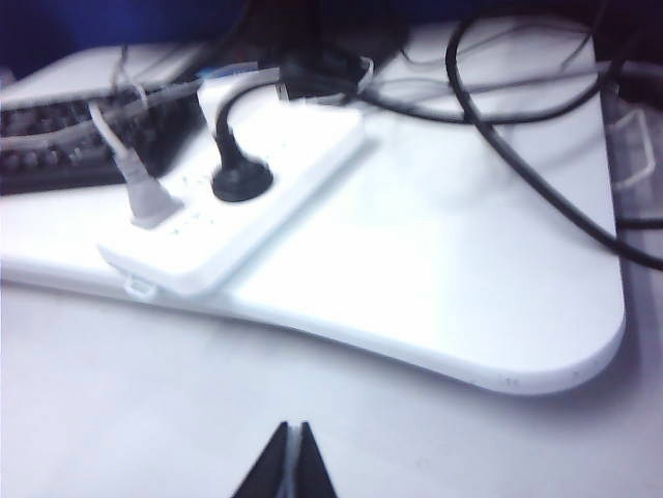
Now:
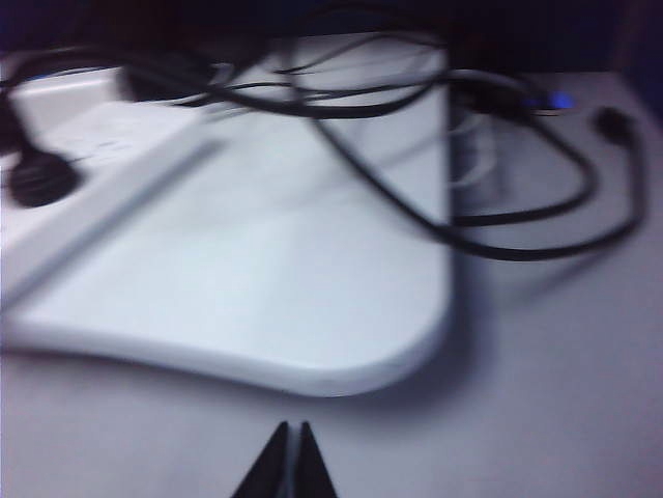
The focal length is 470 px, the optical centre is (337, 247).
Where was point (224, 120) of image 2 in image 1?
[373, 117]
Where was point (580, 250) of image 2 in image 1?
out of view
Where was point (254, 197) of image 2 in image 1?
[415, 197]
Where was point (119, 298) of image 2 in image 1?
[311, 287]
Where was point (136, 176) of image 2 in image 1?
[312, 176]
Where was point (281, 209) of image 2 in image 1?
[443, 210]
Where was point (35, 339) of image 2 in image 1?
[243, 317]
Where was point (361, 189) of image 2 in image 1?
[522, 193]
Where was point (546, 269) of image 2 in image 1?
out of view
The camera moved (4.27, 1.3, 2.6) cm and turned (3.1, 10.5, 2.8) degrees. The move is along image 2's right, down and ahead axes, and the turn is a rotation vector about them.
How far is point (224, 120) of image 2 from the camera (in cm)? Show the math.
In image 1: (373, 117)
Lens distortion: small
With the camera's turn undone = (373, 117) rotated by (-3.1, -10.5, -2.8) degrees = (281, 144)
Shift in x = 281 − 224 = 57 px
Pixels from centre = 281 − 337 = -56 px
Depth = (focal length × move right − pixels from centre × move ahead) ÷ shift = (470 × 4.27 − (-56) × 2.6) ÷ 57 = (2006.9 − (-145.6)) ÷ 57 = 2152.5 ÷ 57 = 37.8 cm
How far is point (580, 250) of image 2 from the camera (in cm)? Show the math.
In image 1: out of view, so can't triangulate
Depth by eye ≈ 30.3 cm
